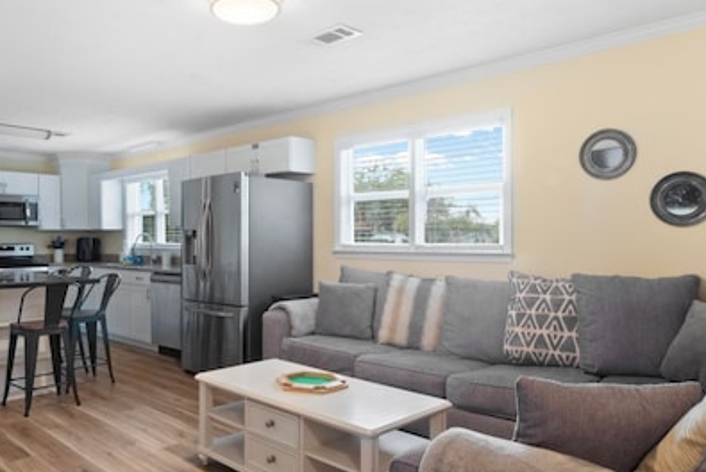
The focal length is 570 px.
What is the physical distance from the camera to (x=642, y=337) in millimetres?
3144

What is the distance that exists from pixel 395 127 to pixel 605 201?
1638 millimetres

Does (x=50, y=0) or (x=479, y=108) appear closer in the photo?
(x=50, y=0)

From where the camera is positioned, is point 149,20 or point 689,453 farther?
point 149,20

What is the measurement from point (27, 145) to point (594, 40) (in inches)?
244

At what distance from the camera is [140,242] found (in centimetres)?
695

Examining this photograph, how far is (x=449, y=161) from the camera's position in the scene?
443 centimetres

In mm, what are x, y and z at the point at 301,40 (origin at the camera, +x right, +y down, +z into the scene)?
(-331, -1184, 3519)

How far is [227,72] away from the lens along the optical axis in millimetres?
4099

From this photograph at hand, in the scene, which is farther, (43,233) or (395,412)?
(43,233)

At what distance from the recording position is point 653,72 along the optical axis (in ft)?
11.8

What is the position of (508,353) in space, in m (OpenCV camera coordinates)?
(0.89, 0.69, 3.46)

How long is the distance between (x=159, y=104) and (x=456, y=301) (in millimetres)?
3076

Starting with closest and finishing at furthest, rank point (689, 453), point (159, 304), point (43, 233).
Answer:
point (689, 453) < point (159, 304) < point (43, 233)

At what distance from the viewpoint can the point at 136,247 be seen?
688cm

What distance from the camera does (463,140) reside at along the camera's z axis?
14.3ft

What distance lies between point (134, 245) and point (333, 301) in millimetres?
3742

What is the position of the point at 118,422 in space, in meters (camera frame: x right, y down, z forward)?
(-1.55, 1.24, 3.56)

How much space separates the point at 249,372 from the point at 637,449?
2114 mm

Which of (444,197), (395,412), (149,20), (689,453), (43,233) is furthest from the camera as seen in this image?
(43,233)

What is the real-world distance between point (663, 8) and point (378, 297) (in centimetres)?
238

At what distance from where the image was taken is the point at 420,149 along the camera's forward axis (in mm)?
4555

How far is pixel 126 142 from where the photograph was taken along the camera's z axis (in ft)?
21.8
